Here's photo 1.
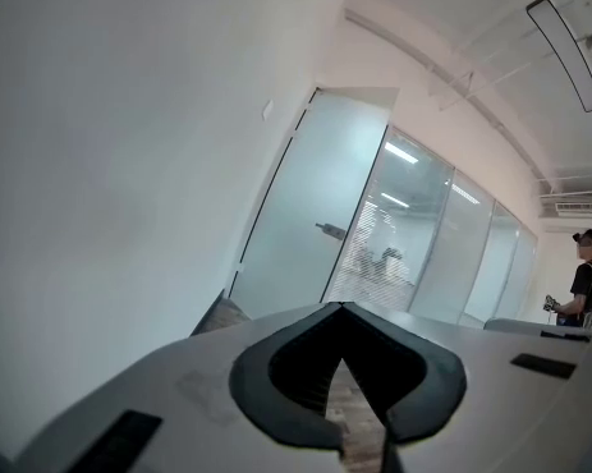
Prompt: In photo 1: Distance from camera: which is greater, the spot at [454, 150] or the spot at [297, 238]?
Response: spot at [454, 150]

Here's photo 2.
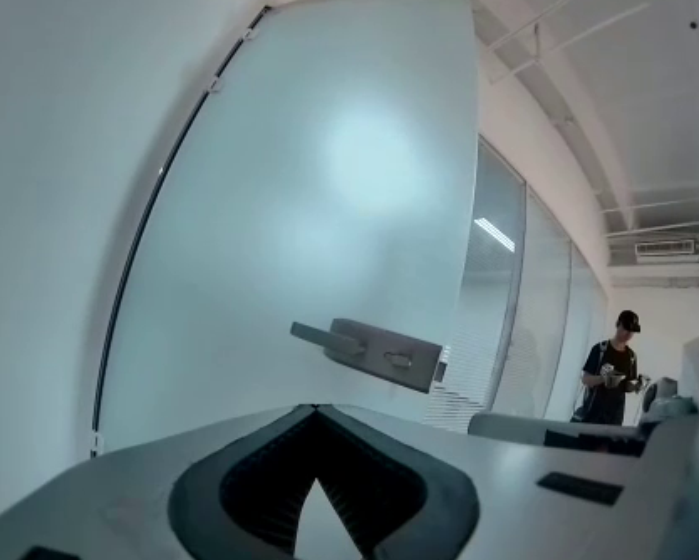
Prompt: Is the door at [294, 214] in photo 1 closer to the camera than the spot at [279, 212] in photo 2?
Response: no

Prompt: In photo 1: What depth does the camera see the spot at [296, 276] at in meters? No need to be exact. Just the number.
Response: 1.4

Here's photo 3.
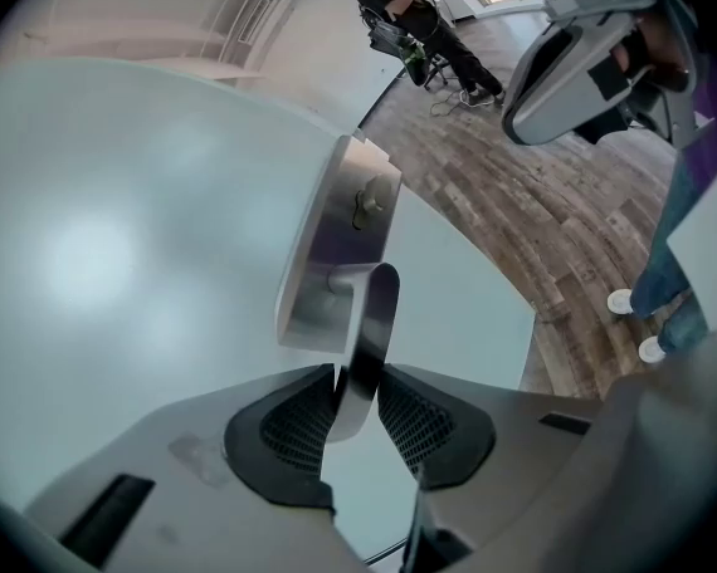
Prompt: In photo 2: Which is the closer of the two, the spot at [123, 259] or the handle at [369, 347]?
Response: handle at [369, 347]

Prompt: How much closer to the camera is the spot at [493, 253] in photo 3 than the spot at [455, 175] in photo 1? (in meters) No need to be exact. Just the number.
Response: 0.9

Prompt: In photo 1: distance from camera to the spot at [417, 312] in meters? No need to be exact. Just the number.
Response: 2.0

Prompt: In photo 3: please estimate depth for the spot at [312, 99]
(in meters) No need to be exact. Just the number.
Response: 2.2

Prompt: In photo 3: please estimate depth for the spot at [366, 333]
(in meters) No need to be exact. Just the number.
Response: 0.1

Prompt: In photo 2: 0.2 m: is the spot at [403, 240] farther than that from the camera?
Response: yes

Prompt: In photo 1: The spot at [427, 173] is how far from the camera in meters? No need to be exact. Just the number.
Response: 1.8

